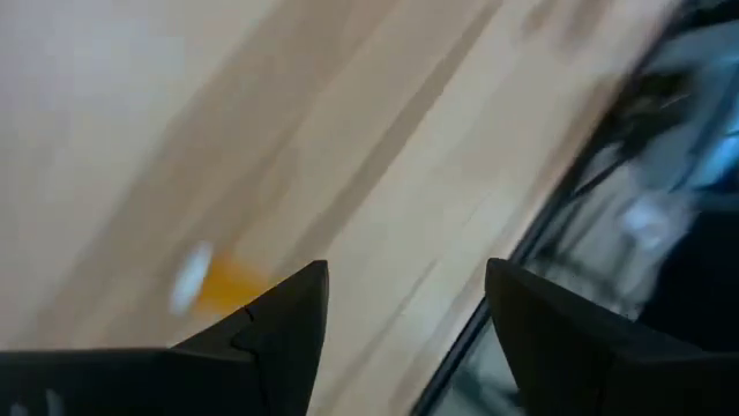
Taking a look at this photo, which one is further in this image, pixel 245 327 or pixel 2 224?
pixel 2 224

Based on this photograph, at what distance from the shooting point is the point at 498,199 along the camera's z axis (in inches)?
11.06

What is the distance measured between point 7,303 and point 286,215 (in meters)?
0.129

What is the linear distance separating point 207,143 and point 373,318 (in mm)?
146

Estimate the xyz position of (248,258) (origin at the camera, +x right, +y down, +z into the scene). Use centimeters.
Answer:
(-6.9, 2.6, 20.8)

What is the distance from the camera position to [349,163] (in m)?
0.227

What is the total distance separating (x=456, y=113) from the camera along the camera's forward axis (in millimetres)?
256

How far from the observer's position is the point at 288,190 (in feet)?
0.697

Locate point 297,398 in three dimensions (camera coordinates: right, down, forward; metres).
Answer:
(-0.016, 0.039, 0.078)

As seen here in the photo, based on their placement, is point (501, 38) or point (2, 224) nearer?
point (2, 224)

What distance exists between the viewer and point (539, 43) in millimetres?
281

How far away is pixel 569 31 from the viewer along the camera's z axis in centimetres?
29.3

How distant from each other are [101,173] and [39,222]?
3.2 centimetres

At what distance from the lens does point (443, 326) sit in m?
0.272

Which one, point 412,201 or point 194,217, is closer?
point 194,217

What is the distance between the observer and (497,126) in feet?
0.893

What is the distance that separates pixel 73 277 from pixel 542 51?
1.078 feet

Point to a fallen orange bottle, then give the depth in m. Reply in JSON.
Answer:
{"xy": [219, 283], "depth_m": 0.202}
